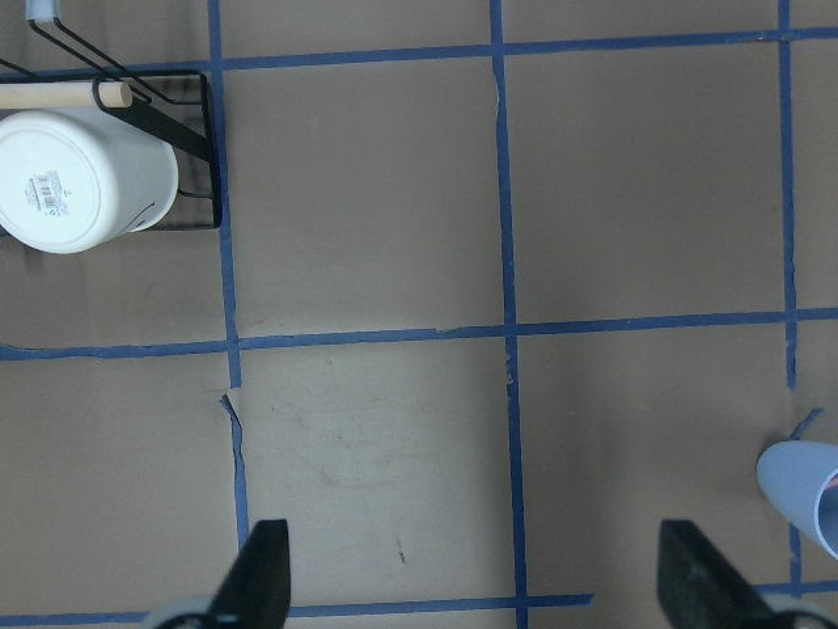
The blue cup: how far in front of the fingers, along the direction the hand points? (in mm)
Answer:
About 292 millimetres.
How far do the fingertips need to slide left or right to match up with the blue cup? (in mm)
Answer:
From here, 272 millimetres to the right.
